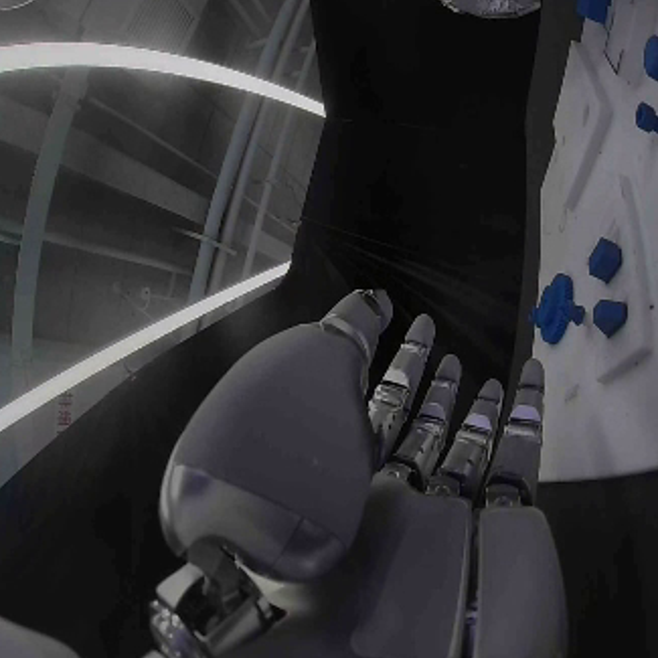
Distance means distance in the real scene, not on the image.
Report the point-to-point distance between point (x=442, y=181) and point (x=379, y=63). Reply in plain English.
About 58.3cm apart.

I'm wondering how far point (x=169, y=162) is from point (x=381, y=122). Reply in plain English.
Roughly 186.2cm.

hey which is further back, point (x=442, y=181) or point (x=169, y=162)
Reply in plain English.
Point (x=169, y=162) is farther.

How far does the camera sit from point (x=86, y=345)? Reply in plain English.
Estimated at 194.2cm.

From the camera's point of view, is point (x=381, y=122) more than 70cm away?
yes

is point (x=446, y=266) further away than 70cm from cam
yes

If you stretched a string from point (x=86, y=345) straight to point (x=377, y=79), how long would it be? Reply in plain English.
I'd say 287.7cm.

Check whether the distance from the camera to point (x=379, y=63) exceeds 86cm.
yes

